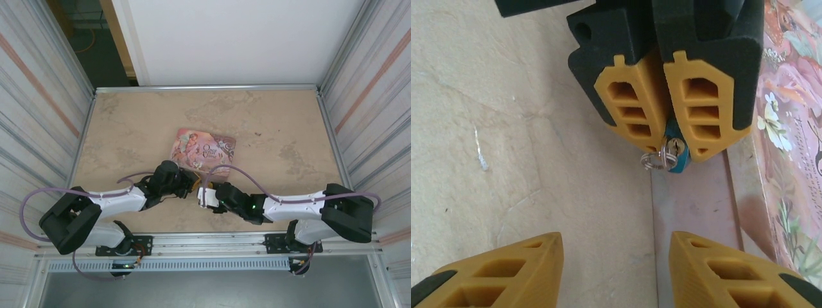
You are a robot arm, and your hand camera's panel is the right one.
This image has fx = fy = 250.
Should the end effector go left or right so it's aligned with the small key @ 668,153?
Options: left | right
right
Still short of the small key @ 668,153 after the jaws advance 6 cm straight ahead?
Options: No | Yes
No
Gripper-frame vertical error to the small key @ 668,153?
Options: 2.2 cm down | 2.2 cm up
2.2 cm up
